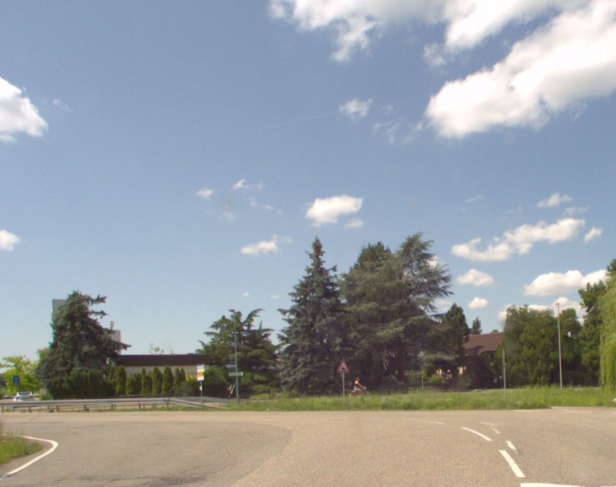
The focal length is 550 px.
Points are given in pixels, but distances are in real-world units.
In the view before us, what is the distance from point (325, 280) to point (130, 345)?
19018 mm

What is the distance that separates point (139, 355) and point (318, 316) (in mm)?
17962

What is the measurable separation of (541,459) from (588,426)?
18.4 ft

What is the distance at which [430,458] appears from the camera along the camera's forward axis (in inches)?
348

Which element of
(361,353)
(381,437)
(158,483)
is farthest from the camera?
(361,353)

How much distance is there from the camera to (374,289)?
55.7 m

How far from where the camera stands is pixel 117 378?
156ft

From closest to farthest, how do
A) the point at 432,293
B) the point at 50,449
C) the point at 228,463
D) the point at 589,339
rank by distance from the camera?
1. the point at 228,463
2. the point at 50,449
3. the point at 432,293
4. the point at 589,339

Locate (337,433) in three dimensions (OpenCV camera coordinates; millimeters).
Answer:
(734, 4658, 13342)

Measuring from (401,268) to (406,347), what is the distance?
937 centimetres

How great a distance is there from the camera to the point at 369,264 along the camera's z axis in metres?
62.1

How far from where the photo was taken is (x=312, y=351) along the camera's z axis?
4915 centimetres

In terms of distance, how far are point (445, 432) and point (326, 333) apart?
36.8m

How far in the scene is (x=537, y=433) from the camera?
38.8 feet

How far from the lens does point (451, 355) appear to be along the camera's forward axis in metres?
52.7

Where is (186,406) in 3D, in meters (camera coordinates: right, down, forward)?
(-7.33, 9.75, 33.83)

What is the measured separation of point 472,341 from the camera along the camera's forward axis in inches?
2778

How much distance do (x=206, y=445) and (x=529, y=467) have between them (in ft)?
24.0

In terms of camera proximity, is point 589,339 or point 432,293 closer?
point 432,293

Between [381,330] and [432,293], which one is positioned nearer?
[381,330]

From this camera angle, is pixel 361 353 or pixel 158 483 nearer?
pixel 158 483

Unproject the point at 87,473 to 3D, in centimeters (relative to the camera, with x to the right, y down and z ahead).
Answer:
(-374, 384, 943)

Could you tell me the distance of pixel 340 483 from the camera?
7110 mm
